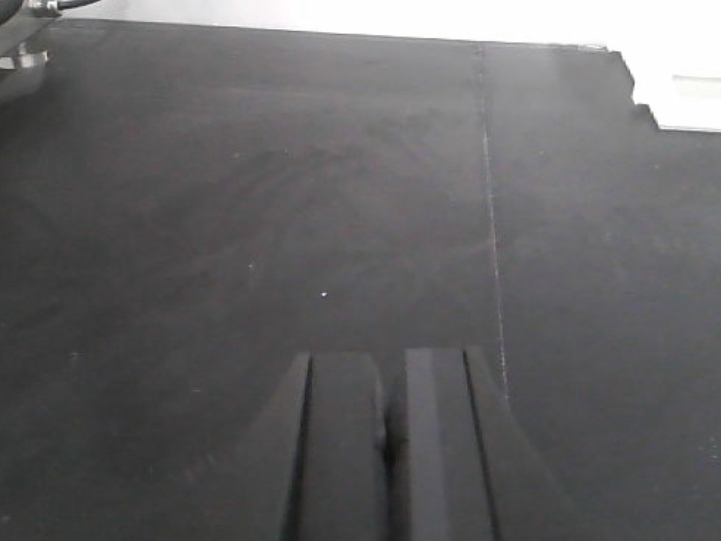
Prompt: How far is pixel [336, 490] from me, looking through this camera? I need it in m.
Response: 0.084 meters

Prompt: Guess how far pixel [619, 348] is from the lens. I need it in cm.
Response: 35.5 centimeters

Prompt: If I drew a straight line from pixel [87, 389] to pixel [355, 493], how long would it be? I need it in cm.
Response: 27.9 centimeters

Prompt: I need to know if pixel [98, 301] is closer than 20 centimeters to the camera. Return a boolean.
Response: false

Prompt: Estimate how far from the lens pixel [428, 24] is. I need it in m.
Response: 0.738 meters

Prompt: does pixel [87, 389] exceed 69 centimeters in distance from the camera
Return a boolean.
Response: false

